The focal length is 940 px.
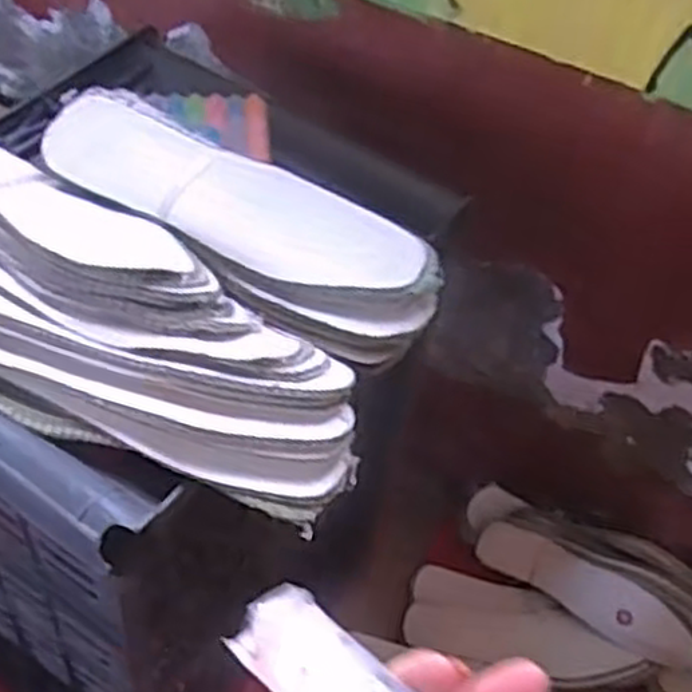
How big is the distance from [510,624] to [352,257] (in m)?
0.541

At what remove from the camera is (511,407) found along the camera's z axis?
91.3 centimetres

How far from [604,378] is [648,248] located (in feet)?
0.474

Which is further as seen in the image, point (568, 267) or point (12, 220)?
point (568, 267)

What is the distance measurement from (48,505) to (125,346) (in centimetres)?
8.5

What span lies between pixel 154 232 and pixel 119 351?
77mm

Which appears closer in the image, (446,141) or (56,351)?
(56,351)

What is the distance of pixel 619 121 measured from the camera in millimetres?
682

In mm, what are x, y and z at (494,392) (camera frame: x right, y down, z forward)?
(141, 47, 909)

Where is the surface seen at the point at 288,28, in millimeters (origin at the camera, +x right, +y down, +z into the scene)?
(-45, -240, 751)

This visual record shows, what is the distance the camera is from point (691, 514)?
35.13 inches

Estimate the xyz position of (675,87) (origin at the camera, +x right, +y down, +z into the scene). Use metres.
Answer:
(0.213, -0.165, 0.652)

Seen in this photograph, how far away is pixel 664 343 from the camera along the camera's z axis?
786 millimetres

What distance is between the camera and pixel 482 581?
95.1cm

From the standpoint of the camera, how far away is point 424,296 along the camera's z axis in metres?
0.511

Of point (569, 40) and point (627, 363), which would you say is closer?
point (569, 40)

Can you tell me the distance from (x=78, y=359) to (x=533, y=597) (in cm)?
63.1

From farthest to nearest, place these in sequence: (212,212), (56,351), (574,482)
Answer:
(574,482)
(212,212)
(56,351)

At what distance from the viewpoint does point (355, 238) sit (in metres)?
0.520

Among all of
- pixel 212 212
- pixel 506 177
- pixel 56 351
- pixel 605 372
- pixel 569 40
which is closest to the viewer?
pixel 56 351

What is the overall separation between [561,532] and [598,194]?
0.361 metres

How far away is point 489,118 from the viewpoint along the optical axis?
724mm

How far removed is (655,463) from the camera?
2.856 ft
